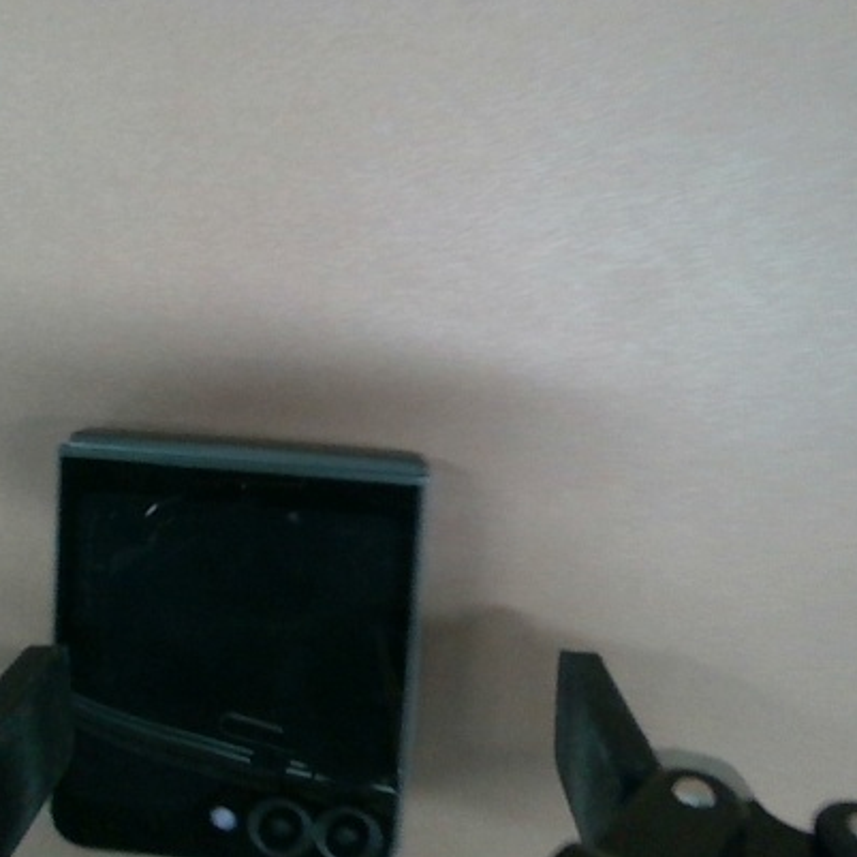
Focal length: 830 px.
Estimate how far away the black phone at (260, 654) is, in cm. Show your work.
Actual span ≈ 6.8 cm
Edge pixels: (57, 639), (413, 666)
Span in pixels = √((413 - 57)² + (666 - 639)²) = 357 px
Depth = focal length · actual span / span in pixels = 830 · 6.8 / 357 = 15.8 cm
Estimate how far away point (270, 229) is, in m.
0.171
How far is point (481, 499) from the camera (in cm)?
17.0
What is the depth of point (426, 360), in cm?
17.0
